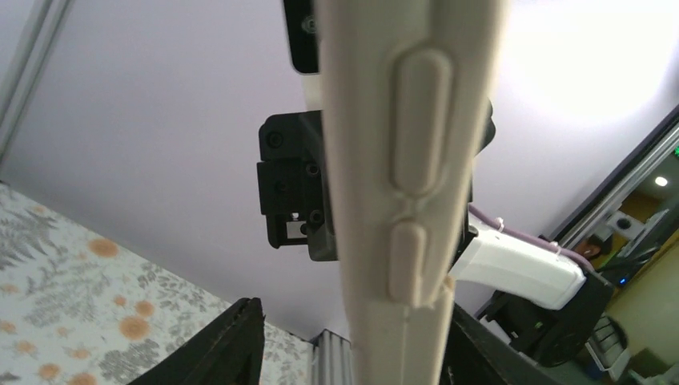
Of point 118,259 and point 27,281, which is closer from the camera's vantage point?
point 27,281

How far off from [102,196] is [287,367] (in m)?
0.48

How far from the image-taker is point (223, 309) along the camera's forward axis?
0.66 meters

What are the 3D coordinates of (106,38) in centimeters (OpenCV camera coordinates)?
(-39.4, -25.5, 57.4)

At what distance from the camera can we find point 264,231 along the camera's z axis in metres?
0.71

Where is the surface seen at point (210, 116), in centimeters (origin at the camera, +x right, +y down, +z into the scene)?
(-23.8, -13.6, 62.9)

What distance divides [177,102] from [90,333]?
386mm

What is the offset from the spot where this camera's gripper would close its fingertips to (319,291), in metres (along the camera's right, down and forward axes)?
(-0.048, 0.185, 0.669)

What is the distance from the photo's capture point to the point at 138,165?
0.65m

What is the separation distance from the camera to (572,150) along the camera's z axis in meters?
0.69

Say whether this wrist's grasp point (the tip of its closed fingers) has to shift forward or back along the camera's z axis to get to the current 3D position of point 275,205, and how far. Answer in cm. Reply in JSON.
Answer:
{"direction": "forward", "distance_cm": 7.8}

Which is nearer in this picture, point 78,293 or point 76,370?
point 76,370

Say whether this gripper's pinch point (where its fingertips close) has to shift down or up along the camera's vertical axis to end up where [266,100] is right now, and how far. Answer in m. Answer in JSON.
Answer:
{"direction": "up", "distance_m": 0.198}

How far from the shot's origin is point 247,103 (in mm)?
625

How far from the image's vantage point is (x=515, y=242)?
32.8 cm

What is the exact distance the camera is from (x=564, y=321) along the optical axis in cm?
37.6

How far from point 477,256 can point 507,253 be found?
0.113ft

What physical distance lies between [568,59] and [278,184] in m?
0.68

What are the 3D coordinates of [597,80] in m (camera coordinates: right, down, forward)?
(0.481, -0.207, 0.642)

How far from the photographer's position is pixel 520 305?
0.41 meters

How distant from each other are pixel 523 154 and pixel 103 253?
79.5 cm

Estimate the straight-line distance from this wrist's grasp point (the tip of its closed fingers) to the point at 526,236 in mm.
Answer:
343

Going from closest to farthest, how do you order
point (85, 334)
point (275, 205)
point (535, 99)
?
1. point (275, 205)
2. point (85, 334)
3. point (535, 99)

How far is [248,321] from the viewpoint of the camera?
3.03 inches

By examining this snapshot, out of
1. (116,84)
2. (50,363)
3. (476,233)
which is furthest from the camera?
(116,84)

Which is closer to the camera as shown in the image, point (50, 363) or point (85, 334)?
point (50, 363)

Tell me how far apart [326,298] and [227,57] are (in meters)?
0.53
